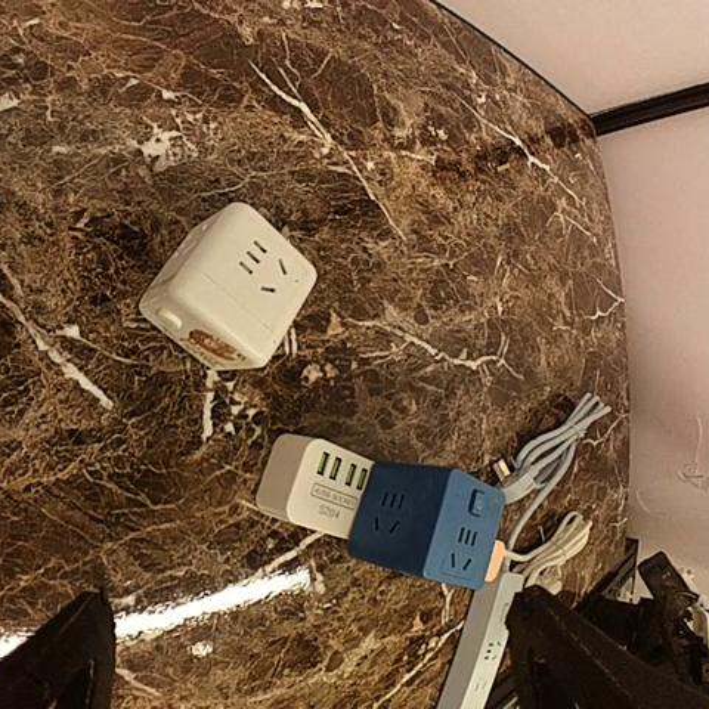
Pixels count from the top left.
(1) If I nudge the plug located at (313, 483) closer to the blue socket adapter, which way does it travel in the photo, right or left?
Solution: right
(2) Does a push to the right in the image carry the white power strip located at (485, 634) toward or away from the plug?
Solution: away from
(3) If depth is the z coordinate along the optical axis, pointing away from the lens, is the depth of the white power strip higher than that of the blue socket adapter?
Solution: yes
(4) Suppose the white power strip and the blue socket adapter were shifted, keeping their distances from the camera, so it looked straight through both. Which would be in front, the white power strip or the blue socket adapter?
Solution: the blue socket adapter
